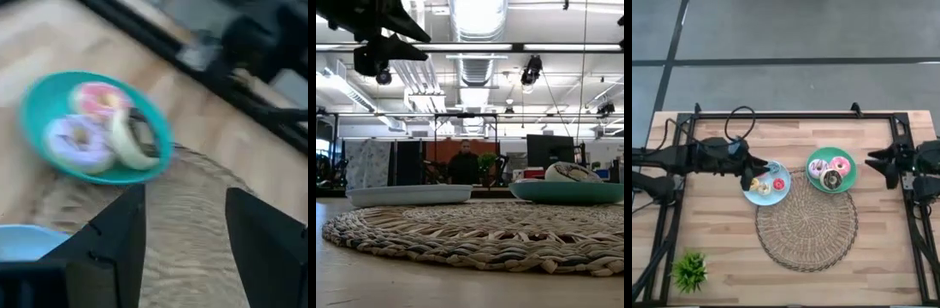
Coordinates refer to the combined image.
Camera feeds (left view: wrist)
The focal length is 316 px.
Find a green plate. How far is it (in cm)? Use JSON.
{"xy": [43, 108], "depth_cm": 39.1}
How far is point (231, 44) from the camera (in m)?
0.557
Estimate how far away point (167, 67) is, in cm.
59.7
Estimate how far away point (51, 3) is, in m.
0.547
